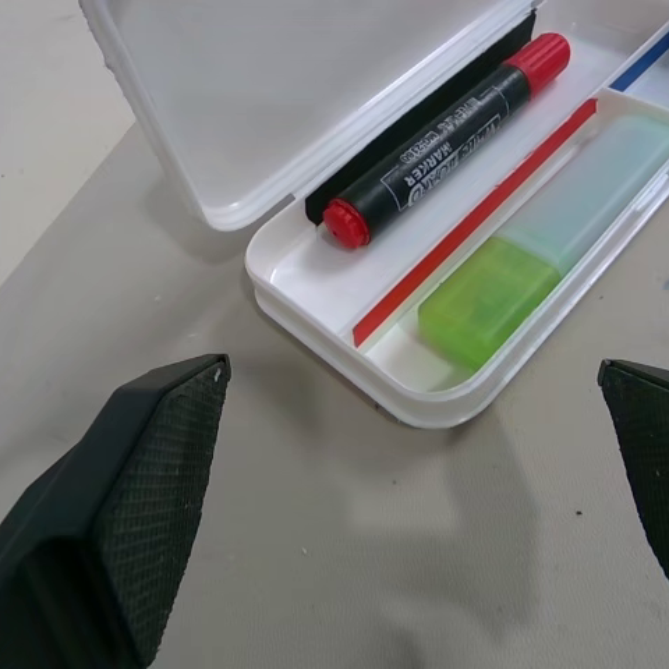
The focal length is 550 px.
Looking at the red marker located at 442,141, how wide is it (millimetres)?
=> 17mm
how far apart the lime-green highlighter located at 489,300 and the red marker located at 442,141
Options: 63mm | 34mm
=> 63mm
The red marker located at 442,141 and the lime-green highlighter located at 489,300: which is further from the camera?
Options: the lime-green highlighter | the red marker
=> the red marker
